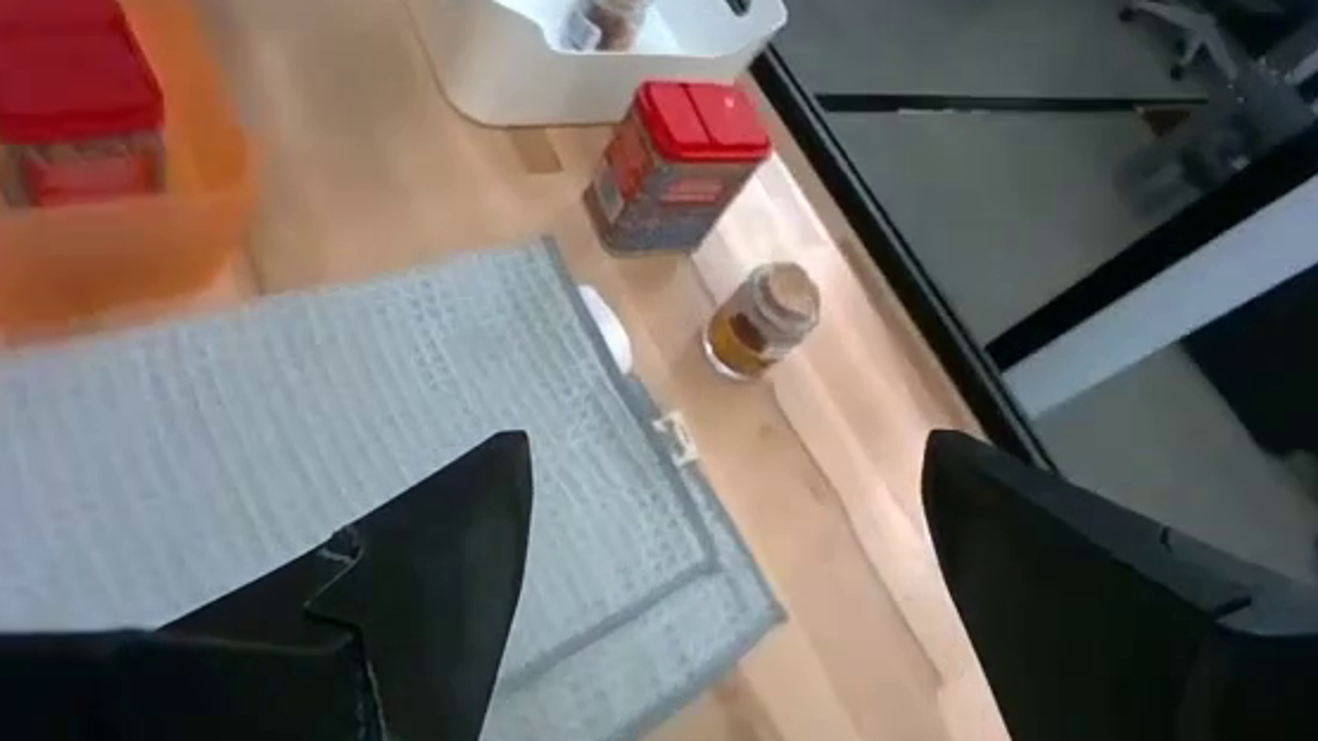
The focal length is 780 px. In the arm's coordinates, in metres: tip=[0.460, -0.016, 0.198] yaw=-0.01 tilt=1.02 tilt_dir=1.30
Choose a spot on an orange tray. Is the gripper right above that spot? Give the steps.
Orange tray: pixel (24, 269)
Going straight down, the gripper lands at: (476, 708)
Gap right in the picture ~ -0.170 m
Gap up in the picture ~ 0.113 m
Picture right, in the arm's axes = (cos(yaw), sin(yaw)) = (cos(-0.01), sin(-0.01)) = (1.000, -0.010)
Picture up, in the arm's axes = (-sin(yaw), cos(yaw)) = (0.010, 1.000)
Move = gap right * picture right + gap up * picture up = -0.170 * (1.000, -0.010) + 0.113 * (0.010, 1.000) = (-0.169, 0.115) m
Target = tip + move = (0.460, -0.016) + (-0.169, 0.115) = (0.291, 0.099) m
Distance to move = sqrt((-0.169)**2 + 0.115**2) = 0.204 m
Lined up (within 0.02 m)? 0.204 >= 0.02, so no
